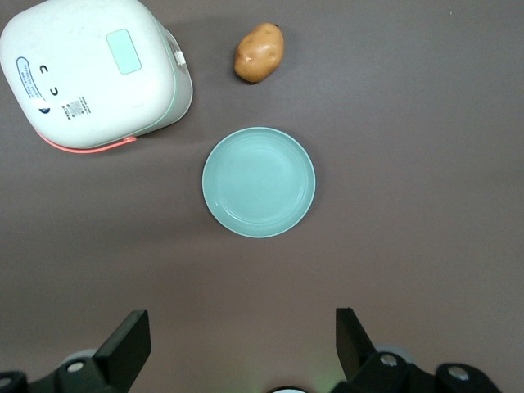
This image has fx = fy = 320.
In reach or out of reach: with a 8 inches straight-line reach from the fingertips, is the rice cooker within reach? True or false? false
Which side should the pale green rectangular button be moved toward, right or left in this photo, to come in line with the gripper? right
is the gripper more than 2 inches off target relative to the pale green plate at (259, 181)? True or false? false
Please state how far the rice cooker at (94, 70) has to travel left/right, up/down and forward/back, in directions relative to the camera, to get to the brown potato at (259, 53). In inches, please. right: 7.3 inches, up: 2.9 inches, forward: 4.6 inches
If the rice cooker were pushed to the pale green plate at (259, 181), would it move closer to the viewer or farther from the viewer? farther
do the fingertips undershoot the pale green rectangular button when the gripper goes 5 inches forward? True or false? true
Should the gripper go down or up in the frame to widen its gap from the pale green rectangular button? down
